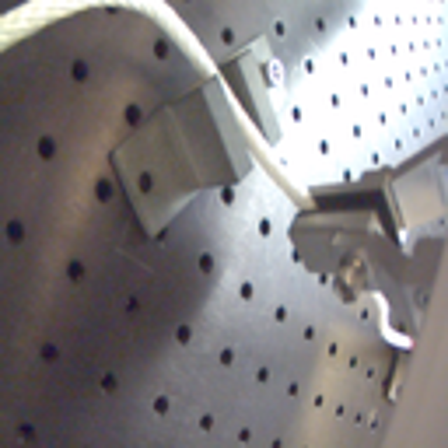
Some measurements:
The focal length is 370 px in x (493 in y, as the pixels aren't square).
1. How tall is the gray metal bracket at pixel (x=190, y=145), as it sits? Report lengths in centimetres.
2.7 cm.
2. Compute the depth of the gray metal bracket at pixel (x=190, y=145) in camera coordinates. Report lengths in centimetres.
14.0 cm.
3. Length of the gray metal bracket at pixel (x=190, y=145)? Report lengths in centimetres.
4.4 cm.
